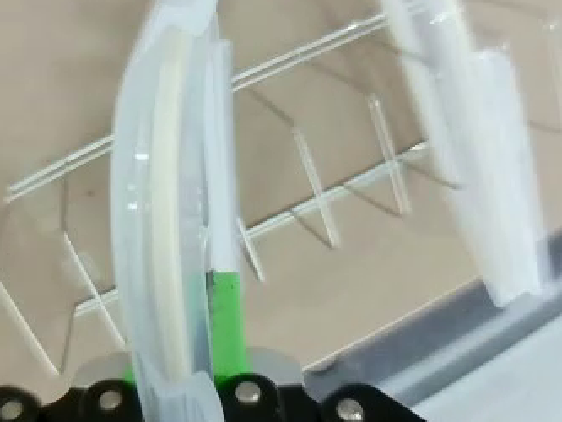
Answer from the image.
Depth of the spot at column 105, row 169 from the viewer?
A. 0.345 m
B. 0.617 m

A.

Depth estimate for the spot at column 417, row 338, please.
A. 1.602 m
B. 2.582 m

A.

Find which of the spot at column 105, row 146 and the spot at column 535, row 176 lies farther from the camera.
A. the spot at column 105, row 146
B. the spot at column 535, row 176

B.

